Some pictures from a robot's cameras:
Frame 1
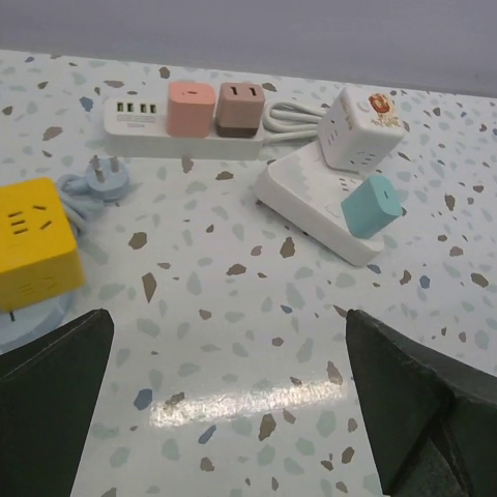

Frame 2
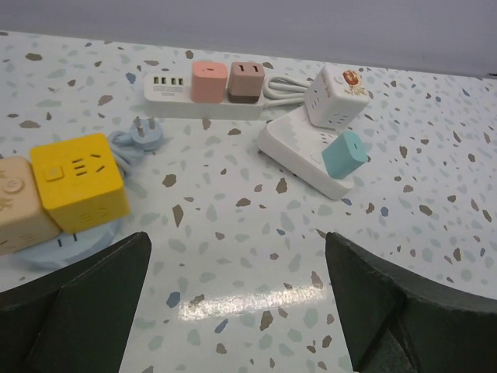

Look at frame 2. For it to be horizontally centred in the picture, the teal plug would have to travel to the left.
